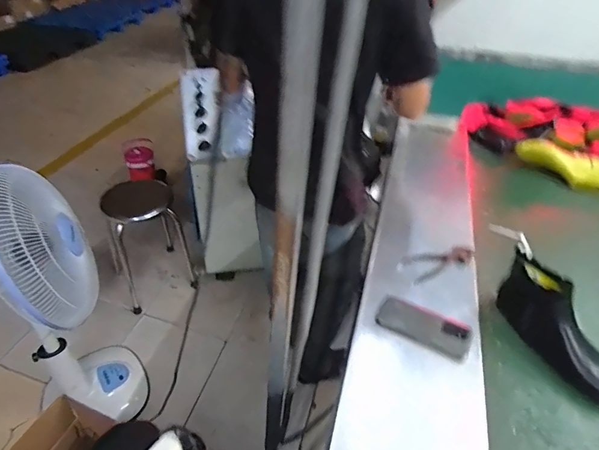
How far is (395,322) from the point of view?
801 mm

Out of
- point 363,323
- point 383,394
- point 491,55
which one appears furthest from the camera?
point 491,55

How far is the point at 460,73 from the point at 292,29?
4.820 ft

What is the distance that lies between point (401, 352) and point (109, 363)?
117.4 cm

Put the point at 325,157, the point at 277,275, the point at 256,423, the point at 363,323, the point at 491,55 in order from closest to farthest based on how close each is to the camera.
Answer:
the point at 325,157, the point at 277,275, the point at 363,323, the point at 256,423, the point at 491,55

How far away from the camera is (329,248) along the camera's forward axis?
1130 millimetres

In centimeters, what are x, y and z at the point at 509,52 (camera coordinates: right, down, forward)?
(77.0, -63.6, 152.5)

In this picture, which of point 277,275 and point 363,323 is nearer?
point 277,275

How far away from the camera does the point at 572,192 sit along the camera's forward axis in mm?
1256

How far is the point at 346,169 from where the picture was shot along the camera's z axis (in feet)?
3.11

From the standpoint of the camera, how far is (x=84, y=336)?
1.58 metres

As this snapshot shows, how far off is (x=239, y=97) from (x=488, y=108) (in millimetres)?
994

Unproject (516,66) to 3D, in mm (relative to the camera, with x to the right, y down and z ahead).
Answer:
(807, -593, 1547)

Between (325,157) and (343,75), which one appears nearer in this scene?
(343,75)

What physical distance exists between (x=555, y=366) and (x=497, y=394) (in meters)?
0.15

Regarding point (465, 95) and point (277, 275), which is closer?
point (277, 275)

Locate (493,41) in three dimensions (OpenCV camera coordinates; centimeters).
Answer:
(71.2, -67.6, 152.0)

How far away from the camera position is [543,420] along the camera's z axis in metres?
0.70

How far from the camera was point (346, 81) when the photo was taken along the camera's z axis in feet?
1.33

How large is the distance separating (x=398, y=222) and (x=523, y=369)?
0.43 metres

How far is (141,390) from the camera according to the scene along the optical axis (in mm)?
1427

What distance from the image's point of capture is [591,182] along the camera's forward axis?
49.88 inches

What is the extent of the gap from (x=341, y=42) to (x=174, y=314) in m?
1.61
